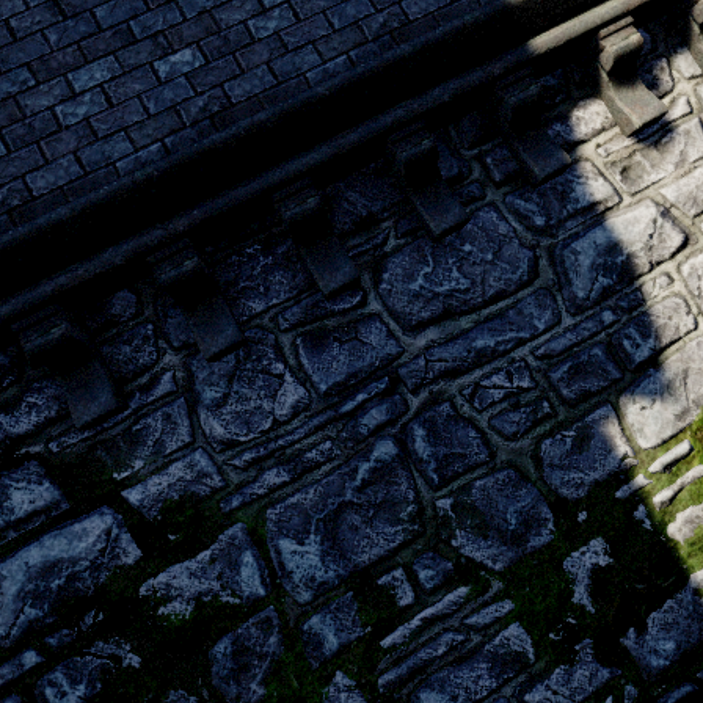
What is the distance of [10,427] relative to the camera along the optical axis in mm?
3867

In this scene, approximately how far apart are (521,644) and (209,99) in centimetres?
466

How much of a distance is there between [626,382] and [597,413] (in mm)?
370

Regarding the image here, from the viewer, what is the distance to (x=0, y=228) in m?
3.45

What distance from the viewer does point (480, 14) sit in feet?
11.9

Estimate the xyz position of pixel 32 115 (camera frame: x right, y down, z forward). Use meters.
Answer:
(-2.23, -1.66, 3.51)

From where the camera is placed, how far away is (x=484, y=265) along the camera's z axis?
4076 mm

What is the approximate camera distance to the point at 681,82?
4.25 m

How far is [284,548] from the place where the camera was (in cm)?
389

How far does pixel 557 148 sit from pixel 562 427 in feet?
7.52

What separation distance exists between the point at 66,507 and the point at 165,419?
0.92 m

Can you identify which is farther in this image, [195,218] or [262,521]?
[262,521]

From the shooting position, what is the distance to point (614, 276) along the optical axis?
411cm

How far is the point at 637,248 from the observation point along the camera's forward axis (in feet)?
13.6

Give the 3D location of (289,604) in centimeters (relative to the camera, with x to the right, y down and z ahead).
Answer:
(-44, 185, 387)

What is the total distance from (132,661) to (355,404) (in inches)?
94.2

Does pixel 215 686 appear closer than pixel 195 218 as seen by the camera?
No

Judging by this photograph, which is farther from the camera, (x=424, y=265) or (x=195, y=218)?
(x=424, y=265)

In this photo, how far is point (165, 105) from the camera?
3.55m

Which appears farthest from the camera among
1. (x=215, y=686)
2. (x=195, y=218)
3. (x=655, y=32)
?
(x=655, y=32)

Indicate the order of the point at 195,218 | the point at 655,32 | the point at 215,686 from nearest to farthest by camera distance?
the point at 195,218 → the point at 215,686 → the point at 655,32

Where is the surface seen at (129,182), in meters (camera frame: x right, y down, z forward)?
(-1.52, -1.17, 3.44)

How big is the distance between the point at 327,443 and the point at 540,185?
9.11 feet
